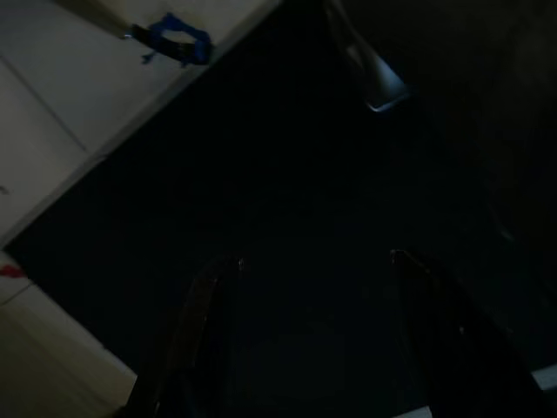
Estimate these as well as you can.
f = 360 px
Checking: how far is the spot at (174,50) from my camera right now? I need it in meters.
0.294 meters
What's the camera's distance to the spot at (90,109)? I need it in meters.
0.323 meters
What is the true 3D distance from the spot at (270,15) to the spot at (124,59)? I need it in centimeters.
12.8 centimeters
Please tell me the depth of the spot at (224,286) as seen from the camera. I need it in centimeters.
8.9 centimeters
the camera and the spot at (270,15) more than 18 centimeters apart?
yes
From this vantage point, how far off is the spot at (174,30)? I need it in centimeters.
28.6 centimeters
